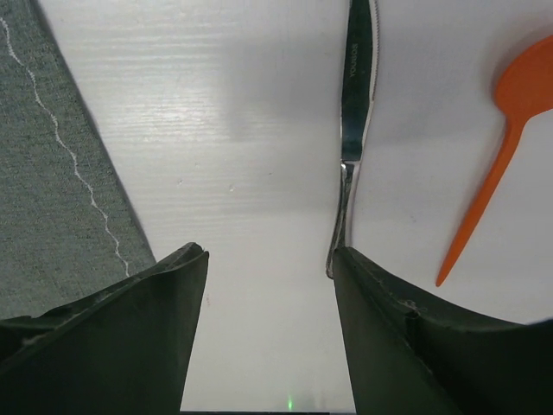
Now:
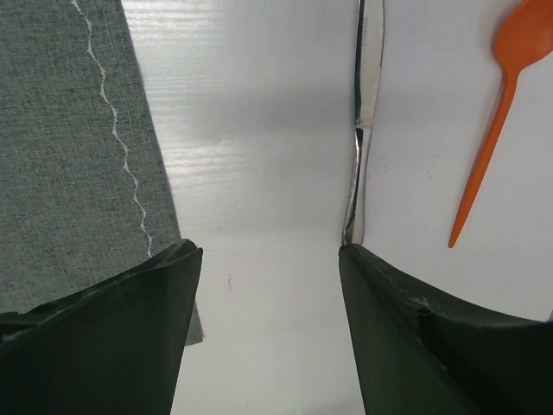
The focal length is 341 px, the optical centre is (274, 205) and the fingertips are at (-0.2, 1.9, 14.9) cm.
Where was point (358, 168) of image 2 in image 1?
[346, 199]
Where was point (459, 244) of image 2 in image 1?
[447, 283]
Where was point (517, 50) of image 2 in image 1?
[524, 97]
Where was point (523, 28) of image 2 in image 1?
[531, 74]
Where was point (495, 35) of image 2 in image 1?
[496, 80]
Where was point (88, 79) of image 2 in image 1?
[41, 126]
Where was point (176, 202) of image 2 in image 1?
[148, 235]
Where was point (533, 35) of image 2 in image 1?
[544, 83]
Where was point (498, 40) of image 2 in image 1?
[500, 84]
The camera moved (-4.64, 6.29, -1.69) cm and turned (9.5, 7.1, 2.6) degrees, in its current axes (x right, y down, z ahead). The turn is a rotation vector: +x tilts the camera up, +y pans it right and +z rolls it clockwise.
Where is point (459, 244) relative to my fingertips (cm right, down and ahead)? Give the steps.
In image 1: (447, 283)
Lens distortion: small
Corrected for the turn = (447, 283) rotated by (-9.5, -7.1, -2.6) degrees = (408, 332)
Shift in y = 332 - 244 = 88 px
Pixels from centre = 332 - 205 = 127 px
Depth = (focal length × move down - pixels from centre × move ahead) / shift = (341 × 6.29 - 127 × (-1.69)) / 88 = (2144.89 - (-214.63)) / 88 = 2359.52 / 88 = 26.8 cm
Right of the camera ≈ 14.7 cm
Down from the camera ≈ 3.1 cm
From the fingertips = (right, down, depth) - fingertips = (14.7, 3.1, 26.8) - (-0.2, 1.9, 14.9) = (14.9, 1.2, 11.9) cm
Would closing now pinch that exact spot? no
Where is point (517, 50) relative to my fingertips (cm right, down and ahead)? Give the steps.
In image 1: (524, 97)
Lens distortion: small
Corrected for the turn = (524, 97) rotated by (-9.5, -7.1, -2.6) degrees = (453, 153)
Shift in y = 153 - 50 = 103 px
Pixels from centre = 153 - 205 = -52 px
Depth = (focal length × move down - pixels from centre × move ahead) / shift = (341 × 6.29 - (-52) × (-1.69)) / 103 = (2144.89 - 87.88) / 103 = 2057.01 / 103 = 20.0 cm
Right of the camera ≈ 14.5 cm
Down from the camera ≈ -9.2 cm
From the fingertips = (right, down, depth) - fingertips = (14.5, -9.2, 20.0) - (-0.2, 1.9, 14.9) = (14.7, -11.1, 5.1) cm
Would closing now pinch that exact spot? no
